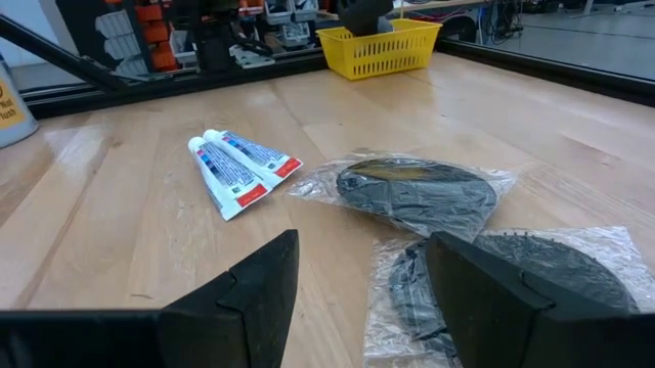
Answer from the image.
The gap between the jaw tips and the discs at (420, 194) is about 10.0 cm.
